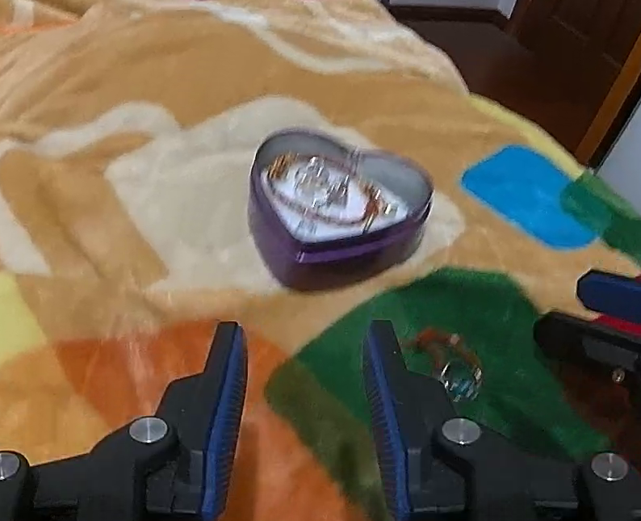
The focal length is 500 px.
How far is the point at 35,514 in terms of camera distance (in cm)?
6.2

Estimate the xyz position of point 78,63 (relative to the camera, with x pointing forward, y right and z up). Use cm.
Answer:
(30.3, -17.3, 13.7)

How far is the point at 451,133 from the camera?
0.354m

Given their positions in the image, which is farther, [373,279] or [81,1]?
[81,1]

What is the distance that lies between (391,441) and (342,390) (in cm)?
13.3

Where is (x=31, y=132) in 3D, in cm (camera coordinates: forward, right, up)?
(26.9, -18.4, 7.8)

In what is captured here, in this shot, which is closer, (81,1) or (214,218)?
(214,218)

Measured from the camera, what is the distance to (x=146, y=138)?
292 millimetres

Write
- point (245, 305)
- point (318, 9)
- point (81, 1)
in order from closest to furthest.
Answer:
point (245, 305)
point (81, 1)
point (318, 9)

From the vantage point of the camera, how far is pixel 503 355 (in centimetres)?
23.3

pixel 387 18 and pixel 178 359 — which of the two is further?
pixel 387 18

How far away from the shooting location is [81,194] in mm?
249

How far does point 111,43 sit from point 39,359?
0.251m

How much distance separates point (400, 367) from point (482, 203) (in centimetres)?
23.4

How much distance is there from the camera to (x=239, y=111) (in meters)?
0.320

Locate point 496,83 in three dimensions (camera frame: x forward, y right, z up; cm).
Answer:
(169.0, 66.5, 64.8)

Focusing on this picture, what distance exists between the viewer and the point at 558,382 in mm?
226

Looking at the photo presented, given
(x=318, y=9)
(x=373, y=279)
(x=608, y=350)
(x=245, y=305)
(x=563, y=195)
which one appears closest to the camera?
(x=608, y=350)

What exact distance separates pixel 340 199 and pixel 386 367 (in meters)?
0.177

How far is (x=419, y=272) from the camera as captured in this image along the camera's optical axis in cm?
25.9

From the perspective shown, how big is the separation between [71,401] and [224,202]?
152 millimetres

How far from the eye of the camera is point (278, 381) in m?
0.208

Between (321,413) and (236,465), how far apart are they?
5.2 cm
